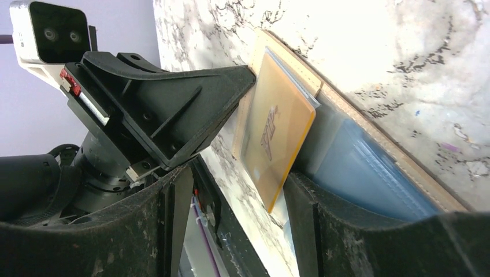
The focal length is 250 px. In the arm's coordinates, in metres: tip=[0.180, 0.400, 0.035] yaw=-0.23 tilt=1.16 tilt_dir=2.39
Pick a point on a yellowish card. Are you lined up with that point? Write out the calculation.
Yellowish card: pixel (278, 145)
Going straight down, the gripper lands at: (267, 164)
Gap right in the picture ≈ 0.010 m
Gap up in the picture ≈ 0.017 m
Picture right, in the arm's axes = (cos(yaw), sin(yaw)) = (cos(-0.23), sin(-0.23)) = (0.974, -0.228)
Picture up, in the arm's axes = (-sin(yaw), cos(yaw)) = (0.228, 0.974)
Move = gap right · picture right + gap up · picture up = 0.010 · (0.974, -0.228) + 0.017 · (0.228, 0.974) = (0.014, 0.014) m
New position = tip + move = (0.180, 0.400) + (0.014, 0.014) = (0.194, 0.414) m
Distance to move = √(0.014² + 0.014²) = 0.01980 m
Lined up (within 0.02 m)? 0.01980 < 0.02, so yes
